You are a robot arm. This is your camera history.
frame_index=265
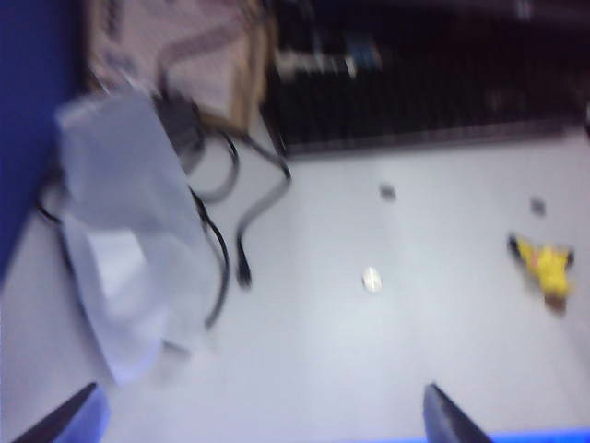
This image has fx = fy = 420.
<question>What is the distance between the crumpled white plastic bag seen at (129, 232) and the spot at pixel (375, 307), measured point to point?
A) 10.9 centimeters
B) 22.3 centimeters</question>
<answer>B) 22.3 centimeters</answer>
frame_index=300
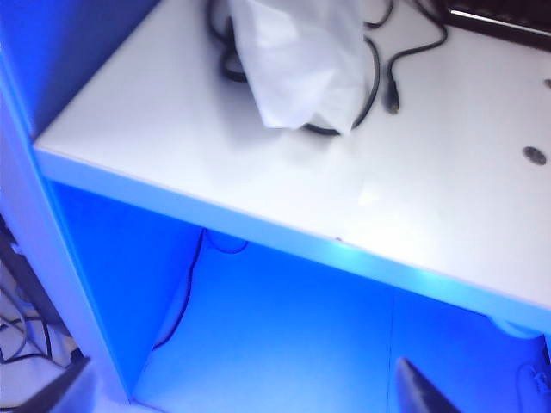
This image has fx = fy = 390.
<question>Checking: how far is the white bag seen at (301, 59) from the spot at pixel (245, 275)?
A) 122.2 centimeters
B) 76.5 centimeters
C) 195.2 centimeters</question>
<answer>B) 76.5 centimeters</answer>
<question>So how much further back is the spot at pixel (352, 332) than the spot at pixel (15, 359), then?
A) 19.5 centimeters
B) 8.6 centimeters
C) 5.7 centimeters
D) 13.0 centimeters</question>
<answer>A) 19.5 centimeters</answer>
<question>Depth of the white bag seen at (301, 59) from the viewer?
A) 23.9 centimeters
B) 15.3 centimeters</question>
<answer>A) 23.9 centimeters</answer>
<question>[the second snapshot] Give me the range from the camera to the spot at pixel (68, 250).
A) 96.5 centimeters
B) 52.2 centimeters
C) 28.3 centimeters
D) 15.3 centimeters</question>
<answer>C) 28.3 centimeters</answer>
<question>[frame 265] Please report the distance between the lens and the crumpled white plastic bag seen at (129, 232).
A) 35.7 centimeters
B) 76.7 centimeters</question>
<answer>A) 35.7 centimeters</answer>
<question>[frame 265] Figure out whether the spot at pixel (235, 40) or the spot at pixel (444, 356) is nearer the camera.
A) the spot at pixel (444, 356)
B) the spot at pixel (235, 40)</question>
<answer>A) the spot at pixel (444, 356)</answer>
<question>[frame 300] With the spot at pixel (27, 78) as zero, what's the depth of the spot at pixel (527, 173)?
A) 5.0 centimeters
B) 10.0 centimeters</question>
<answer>B) 10.0 centimeters</answer>
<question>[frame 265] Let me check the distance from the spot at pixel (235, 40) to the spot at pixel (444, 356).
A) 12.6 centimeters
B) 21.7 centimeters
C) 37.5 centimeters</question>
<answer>C) 37.5 centimeters</answer>
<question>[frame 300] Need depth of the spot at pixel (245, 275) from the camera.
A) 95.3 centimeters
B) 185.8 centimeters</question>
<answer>A) 95.3 centimeters</answer>
